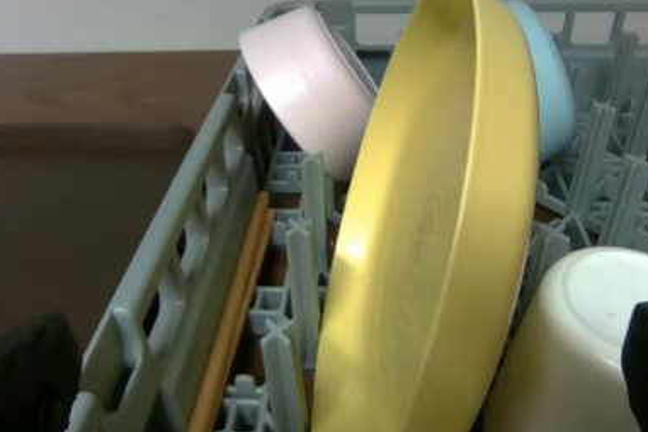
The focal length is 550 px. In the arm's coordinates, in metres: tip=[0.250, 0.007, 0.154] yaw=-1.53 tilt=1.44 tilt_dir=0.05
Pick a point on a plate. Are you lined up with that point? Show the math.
Plate: at (431, 225)
Going straight down, the gripper lands: below the picture
Gap right in the picture ≈ 0.032 m
Gap up in the picture ≈ 0.114 m
Picture right, in the arm's axes = (cos(yaw), sin(yaw)) = (cos(-1.53), sin(-1.53)) = (0.041, -0.999)
Picture up, in the arm's axes = (-sin(yaw), cos(yaw)) = (0.999, 0.041)
Move = gap right · picture right + gap up · picture up = 0.032 · (0.041, -0.999) + 0.114 · (0.999, 0.041) = (0.115, -0.027) m
New position = tip + move = (0.250, 0.007) + (0.115, -0.027) = (0.365, -0.020) m
Distance to move = √(0.115² + (-0.027)²) = 0.118 m
Lined up (within 0.02 m)? 0.118 ≥ 0.02, so no
